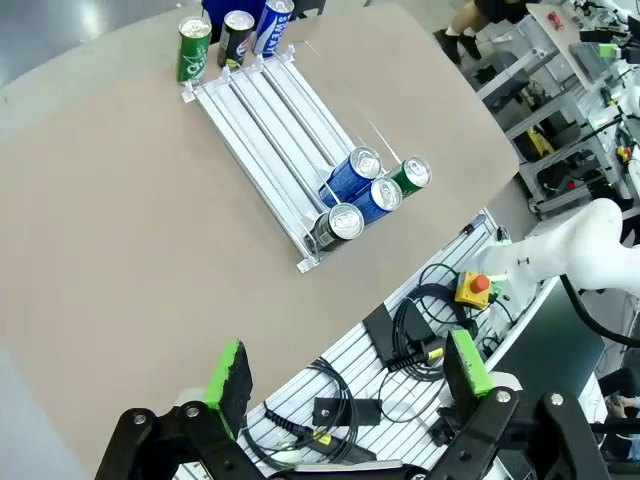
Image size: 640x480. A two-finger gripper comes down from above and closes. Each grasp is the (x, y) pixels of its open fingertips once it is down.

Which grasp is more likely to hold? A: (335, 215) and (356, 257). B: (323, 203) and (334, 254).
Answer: B

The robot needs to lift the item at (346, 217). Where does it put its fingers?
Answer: [[316, 207], [354, 249]]

